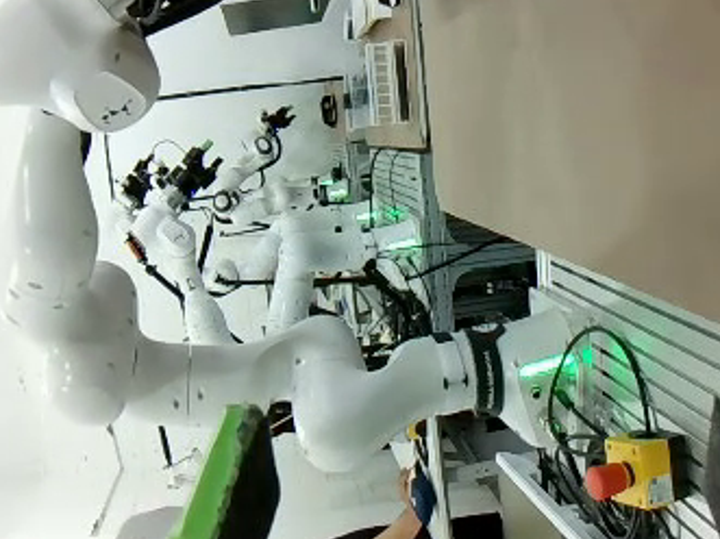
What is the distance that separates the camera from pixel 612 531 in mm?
923

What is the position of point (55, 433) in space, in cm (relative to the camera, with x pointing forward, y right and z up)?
(502.2, -207.6, -112.4)

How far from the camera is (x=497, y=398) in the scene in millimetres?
1051

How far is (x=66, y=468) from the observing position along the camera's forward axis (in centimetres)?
506.7

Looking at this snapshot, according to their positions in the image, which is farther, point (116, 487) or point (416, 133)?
point (116, 487)

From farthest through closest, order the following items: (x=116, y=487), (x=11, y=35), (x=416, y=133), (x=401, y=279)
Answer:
(x=116, y=487)
(x=401, y=279)
(x=416, y=133)
(x=11, y=35)

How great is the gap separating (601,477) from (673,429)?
103mm

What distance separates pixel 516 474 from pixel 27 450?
15.186 ft

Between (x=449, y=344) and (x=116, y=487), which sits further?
(x=116, y=487)

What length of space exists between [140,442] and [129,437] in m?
0.08

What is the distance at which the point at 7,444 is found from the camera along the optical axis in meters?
4.96

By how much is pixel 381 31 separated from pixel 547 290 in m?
1.47

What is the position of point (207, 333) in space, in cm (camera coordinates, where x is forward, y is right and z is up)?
(219.9, -43.1, -18.3)

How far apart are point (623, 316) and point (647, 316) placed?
65mm

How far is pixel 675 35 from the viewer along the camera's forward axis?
0.46 m

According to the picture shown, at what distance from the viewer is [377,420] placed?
101.2 centimetres

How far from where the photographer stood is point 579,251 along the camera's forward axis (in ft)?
2.21

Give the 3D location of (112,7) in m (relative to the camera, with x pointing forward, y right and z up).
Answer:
(0.571, -0.197, 0.198)

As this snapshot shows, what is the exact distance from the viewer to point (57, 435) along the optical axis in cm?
502.7

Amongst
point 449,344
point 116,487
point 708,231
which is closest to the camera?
point 708,231

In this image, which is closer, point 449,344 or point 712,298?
point 712,298

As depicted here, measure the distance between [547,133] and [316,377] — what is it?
46.1cm

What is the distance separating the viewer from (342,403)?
994 mm
